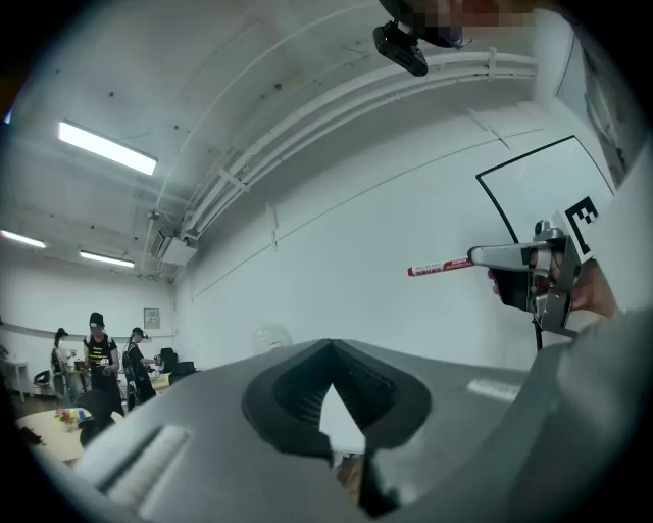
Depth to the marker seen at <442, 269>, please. 17.0 cm
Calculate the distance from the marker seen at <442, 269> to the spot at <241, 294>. 196.9 cm
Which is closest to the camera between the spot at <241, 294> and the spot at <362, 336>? The spot at <362, 336>
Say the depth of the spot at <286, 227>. 152.0 cm
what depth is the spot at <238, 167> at 119.9 cm
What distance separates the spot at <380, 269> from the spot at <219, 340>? 231.4 cm
